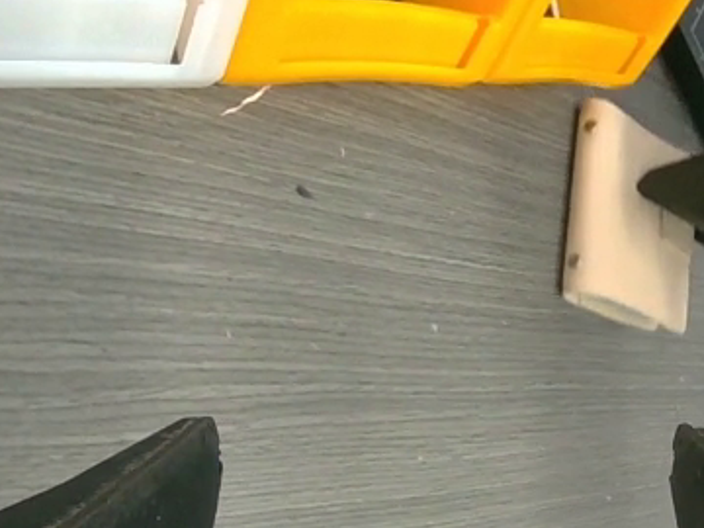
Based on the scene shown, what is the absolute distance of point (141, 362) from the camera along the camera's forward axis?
25.7 cm

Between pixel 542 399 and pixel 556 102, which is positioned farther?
pixel 556 102

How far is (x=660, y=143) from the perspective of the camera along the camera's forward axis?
1.425ft

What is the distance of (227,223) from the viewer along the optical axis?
0.932 ft

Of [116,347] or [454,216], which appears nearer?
[116,347]

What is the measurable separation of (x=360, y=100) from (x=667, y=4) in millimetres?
164

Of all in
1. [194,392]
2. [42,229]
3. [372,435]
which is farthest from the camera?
[372,435]

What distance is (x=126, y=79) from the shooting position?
0.770 ft

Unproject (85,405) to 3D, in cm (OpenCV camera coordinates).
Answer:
(-7.4, 4.0, 24.4)

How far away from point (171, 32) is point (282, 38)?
0.113 feet

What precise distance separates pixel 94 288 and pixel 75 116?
0.049 meters

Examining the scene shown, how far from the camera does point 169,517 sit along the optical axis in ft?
0.412

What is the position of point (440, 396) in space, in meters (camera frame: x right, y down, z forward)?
(0.037, 0.054, 0.337)

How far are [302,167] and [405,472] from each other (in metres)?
0.120

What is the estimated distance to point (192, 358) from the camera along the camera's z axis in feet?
0.880

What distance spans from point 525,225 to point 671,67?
19.1 centimetres

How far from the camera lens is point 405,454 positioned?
0.320 meters

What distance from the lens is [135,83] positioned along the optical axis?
0.238 meters

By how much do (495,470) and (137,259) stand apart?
178 mm

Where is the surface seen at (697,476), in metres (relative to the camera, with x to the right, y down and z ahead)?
(0.054, 0.033, 0.125)

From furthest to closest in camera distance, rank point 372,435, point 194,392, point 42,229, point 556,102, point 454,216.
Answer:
point 556,102 → point 454,216 → point 372,435 → point 194,392 → point 42,229

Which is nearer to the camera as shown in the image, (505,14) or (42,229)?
(42,229)

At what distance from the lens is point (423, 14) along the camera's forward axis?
0.291m
